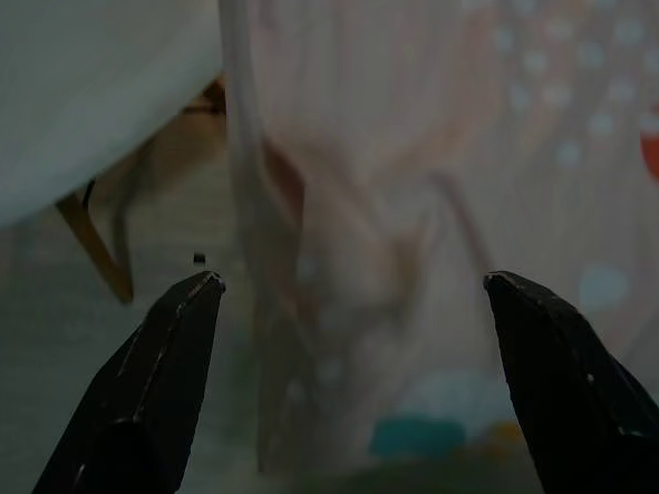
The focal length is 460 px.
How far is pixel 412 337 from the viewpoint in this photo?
20.4 centimetres

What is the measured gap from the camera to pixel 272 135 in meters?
0.21

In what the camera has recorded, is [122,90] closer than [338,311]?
No

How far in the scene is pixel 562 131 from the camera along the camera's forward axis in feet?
0.69

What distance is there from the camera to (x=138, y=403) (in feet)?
0.23

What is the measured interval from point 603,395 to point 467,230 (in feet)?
0.45

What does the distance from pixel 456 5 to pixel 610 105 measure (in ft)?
0.29

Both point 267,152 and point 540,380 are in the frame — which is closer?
point 540,380

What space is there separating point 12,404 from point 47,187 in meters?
0.60

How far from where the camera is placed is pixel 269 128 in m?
0.21

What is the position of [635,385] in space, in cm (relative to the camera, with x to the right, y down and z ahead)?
(4.8, 2.2, 7.3)

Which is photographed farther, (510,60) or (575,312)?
(510,60)

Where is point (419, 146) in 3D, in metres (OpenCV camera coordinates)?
(0.041, -0.046, 0.208)

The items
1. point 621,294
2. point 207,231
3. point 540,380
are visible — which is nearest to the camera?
point 540,380

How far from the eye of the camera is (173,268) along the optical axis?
81.6 cm

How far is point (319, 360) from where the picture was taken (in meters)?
0.21

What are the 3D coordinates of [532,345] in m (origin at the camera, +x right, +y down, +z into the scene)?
(0.040, 0.019, 0.090)

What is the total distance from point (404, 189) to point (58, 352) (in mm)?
818

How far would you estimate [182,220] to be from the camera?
0.83 metres

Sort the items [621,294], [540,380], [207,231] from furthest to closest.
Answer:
[207,231] > [621,294] > [540,380]

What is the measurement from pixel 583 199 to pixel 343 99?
11.9cm

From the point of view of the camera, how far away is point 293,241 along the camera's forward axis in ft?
0.68

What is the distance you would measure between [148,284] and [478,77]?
73.2cm
